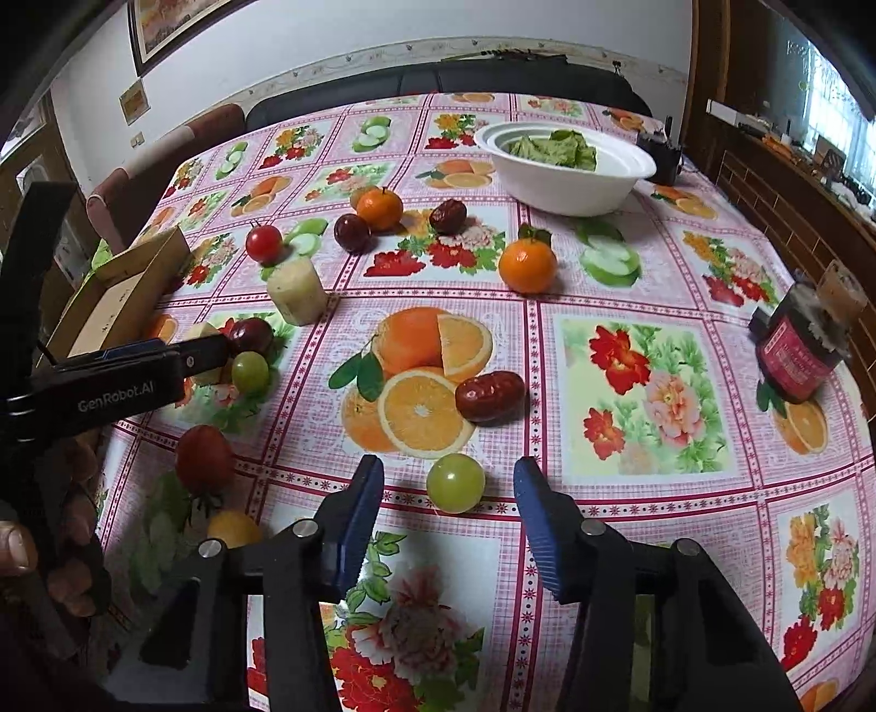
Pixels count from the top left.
Q1. Which side of the red date, right or left from the camera's view, is nearer to the tomato at column 204, row 458 for a hand to reach in?
A1. Left

Q2. Suppose a sheet of paper hides the photo's left half. Would most of the tomato at column 204, row 458 be hidden?
A2. Yes

